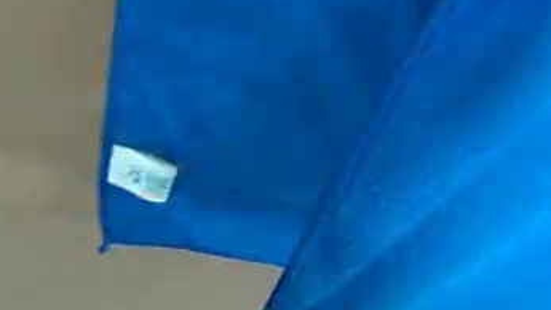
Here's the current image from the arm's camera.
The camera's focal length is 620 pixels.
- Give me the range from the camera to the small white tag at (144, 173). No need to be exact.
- 32 centimeters.
